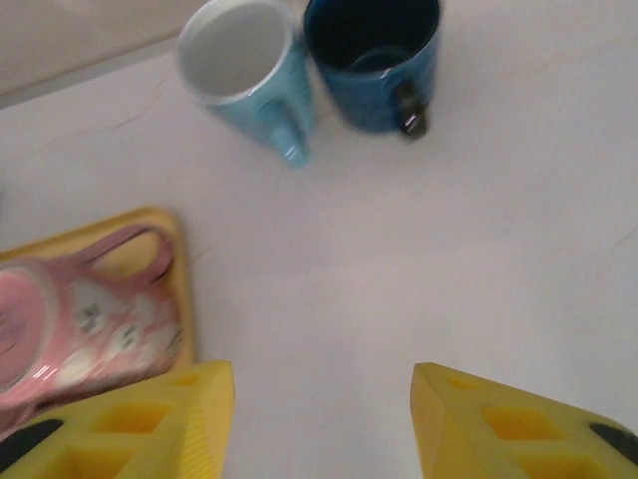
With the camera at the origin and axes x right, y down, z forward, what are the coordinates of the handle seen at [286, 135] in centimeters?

(-1.9, -6.6, 24.9)

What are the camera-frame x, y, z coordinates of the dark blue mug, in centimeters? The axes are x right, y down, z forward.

(4.4, -14.9, 30.2)

